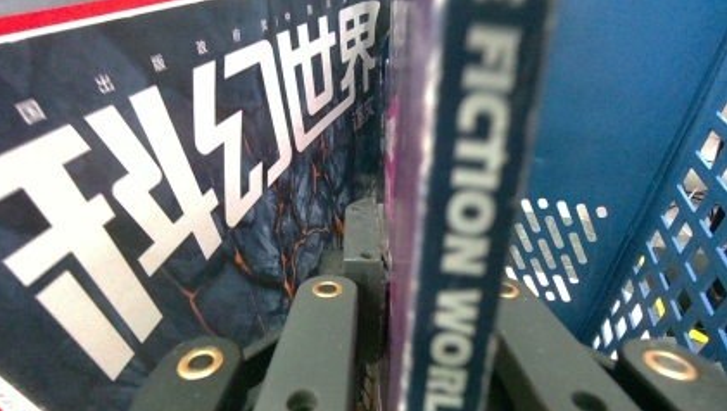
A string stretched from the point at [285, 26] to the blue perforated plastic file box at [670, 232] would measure 195mm.
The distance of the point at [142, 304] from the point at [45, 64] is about 46mm.
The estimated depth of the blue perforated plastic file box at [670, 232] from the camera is 179mm.
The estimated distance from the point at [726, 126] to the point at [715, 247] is 49mm.
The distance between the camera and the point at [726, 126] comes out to 151mm.
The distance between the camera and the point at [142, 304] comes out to 75mm.
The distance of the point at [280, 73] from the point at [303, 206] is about 49mm.
